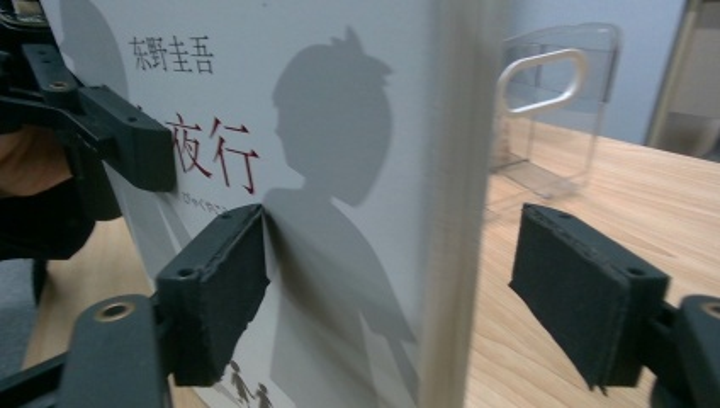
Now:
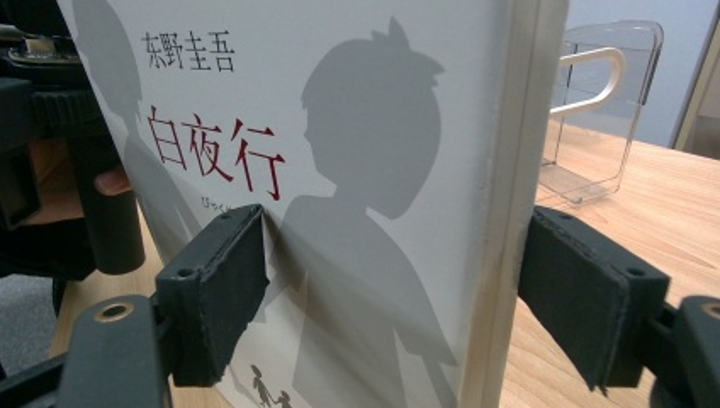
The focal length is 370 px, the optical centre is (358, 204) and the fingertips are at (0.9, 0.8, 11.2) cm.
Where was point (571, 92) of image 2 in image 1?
[541, 91]
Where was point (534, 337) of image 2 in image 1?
[505, 329]
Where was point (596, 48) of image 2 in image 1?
[558, 49]
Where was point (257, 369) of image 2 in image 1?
[235, 364]
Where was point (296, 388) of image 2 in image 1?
[273, 379]
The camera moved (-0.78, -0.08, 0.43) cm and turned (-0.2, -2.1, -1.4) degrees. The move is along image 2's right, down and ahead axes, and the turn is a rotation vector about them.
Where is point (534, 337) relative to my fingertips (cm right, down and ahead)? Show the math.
In image 1: (505, 329)
Lens distortion: small
Without the rotation = (505, 329) rotated by (0.2, 2.1, 1.4) degrees = (518, 333)
Disparity in x = 518 − 534 = -16 px
Pixels from centre = 518 − 358 = 160 px
Depth = (focal length × move right − pixels from centre × move ahead) / disparity = (370 × (-0.78) − 160 × 0.43) / (-16) = (-288.6 − 68.8) / (-16) = -357.4 / (-16) = 22.3 cm
Right of the camera = (x − centre x) × depth / focal length = (534 − 358) × 22.3 / 370 = 10.6 cm
Down from the camera = (y − centre y) × depth / focal length = (337 − 204) × 22.3 / 370 = 8.0 cm
From the fingertips = (right, down, depth) − fingertips = (10.6, 8.0, 22.3) − (0.9, 0.8, 11.2) = (9.7, 7.2, 11.1) cm
Would closing now pinch that exact spot? no
